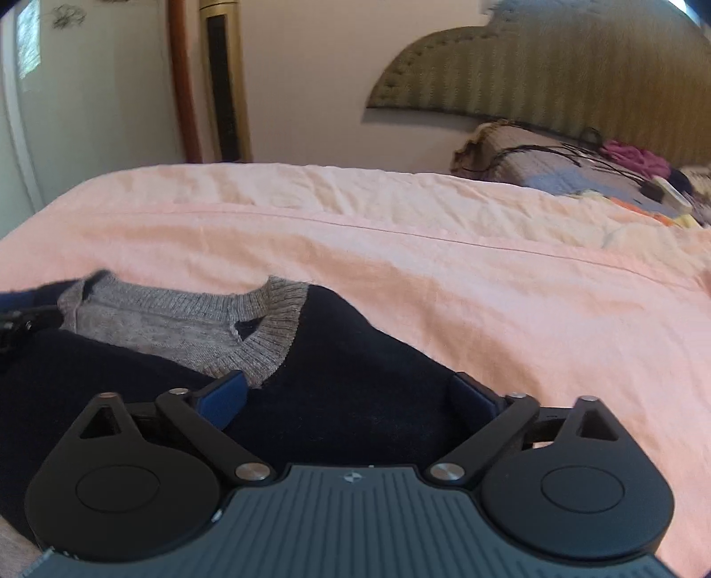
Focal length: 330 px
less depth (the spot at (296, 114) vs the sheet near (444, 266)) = the sheet near (444, 266)
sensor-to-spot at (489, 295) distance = 19.7 centimeters
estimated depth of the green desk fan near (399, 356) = green desk fan not found
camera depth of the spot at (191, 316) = 18.6 centimeters
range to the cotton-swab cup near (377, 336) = no cotton-swab cup in this image
